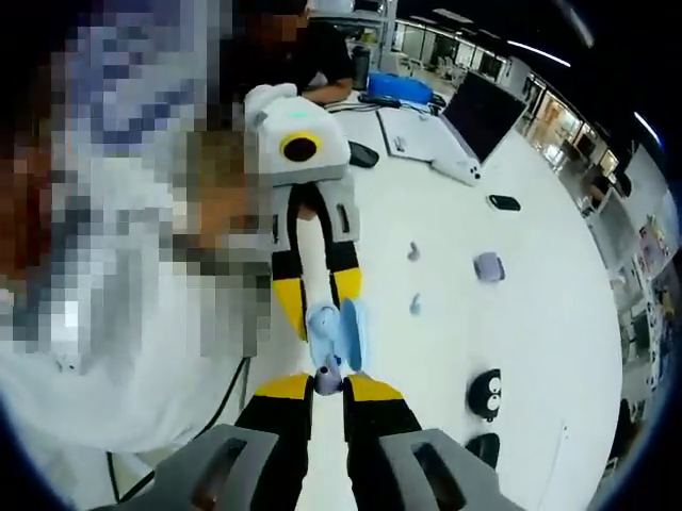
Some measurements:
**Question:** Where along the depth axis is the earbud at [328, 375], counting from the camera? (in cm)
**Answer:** That's 11.3 cm.

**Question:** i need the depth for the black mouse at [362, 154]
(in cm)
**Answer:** It's about 42.5 cm away.

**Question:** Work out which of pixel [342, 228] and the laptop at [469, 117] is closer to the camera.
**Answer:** Going with pixel [342, 228].

